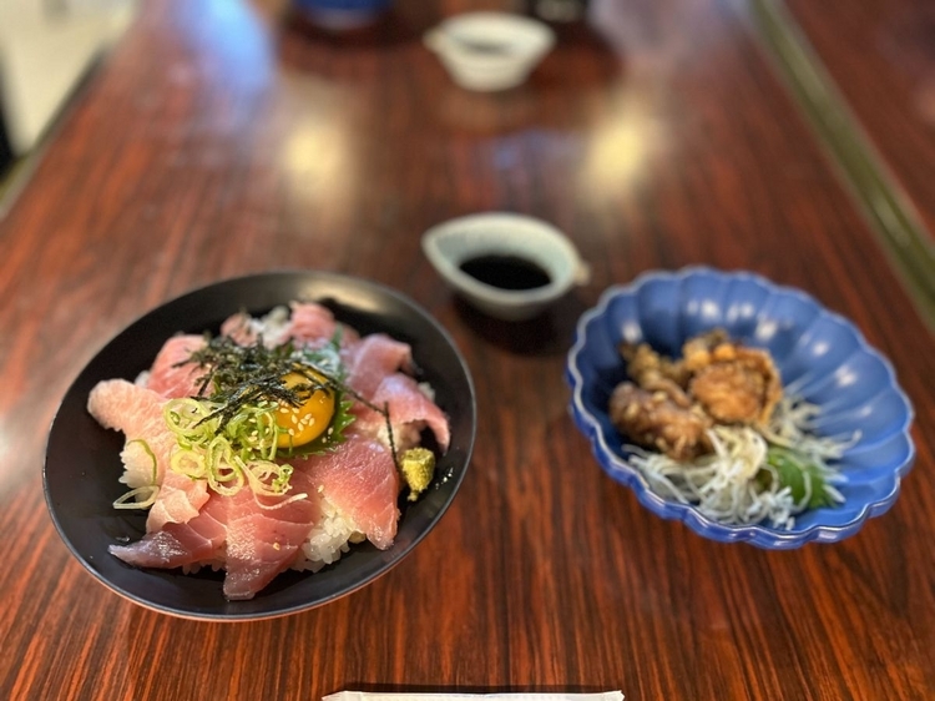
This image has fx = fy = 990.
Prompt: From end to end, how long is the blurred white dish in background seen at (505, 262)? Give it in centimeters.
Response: Roughly 9.6 cm

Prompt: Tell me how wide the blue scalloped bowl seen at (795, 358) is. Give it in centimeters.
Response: Roughly 18.9 cm

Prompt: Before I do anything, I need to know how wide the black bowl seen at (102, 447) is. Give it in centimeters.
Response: Roughly 19.1 cm

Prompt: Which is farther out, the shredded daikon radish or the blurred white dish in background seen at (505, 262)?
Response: The blurred white dish in background

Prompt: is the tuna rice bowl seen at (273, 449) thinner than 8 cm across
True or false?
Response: False

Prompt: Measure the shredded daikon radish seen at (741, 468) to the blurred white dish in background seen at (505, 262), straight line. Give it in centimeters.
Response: Roughly 18.3 cm

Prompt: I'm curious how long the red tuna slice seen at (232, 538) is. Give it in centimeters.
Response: Roughly 8.4 cm

